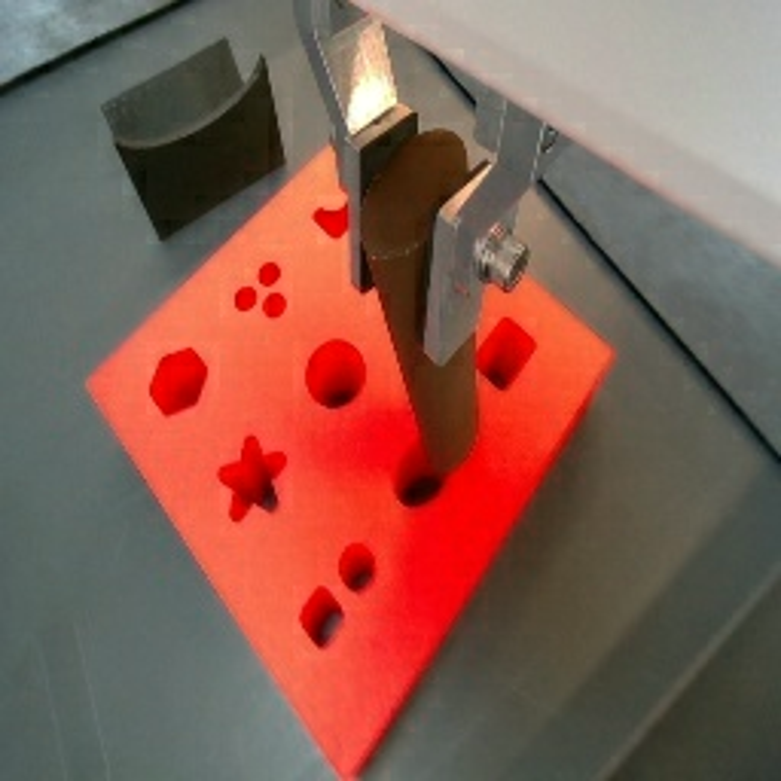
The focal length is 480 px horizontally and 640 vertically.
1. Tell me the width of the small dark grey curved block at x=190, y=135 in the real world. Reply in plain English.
The small dark grey curved block at x=190, y=135 measures 0.119 m across.
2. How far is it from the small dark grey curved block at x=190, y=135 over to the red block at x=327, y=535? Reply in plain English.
The small dark grey curved block at x=190, y=135 and the red block at x=327, y=535 sit about 0.257 m from each other.
